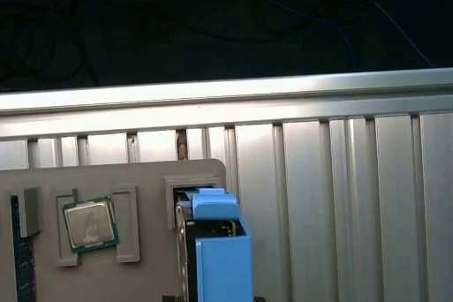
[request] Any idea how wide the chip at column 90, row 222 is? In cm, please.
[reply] 3.6
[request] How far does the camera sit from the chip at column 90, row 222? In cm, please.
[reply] 26.2
